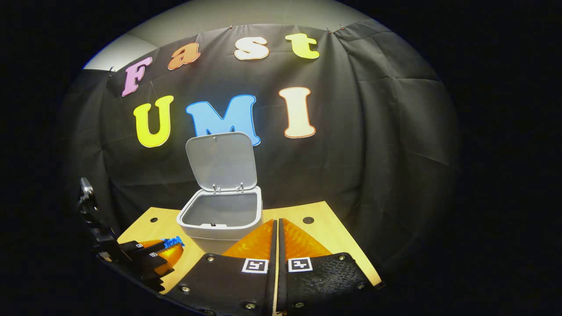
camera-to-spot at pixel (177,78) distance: 47.5 cm
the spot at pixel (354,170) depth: 74.1 cm
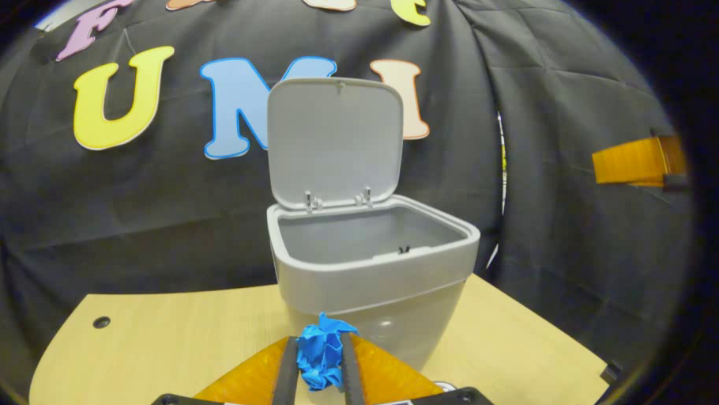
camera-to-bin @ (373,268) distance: 19.1 cm
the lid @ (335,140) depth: 36.9 cm
